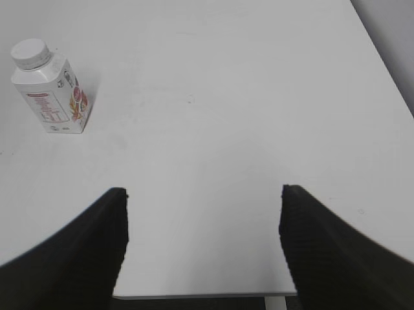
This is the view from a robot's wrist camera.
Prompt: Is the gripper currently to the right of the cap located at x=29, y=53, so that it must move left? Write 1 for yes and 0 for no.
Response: 1

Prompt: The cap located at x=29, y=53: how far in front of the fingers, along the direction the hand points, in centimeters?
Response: 27.6 centimeters

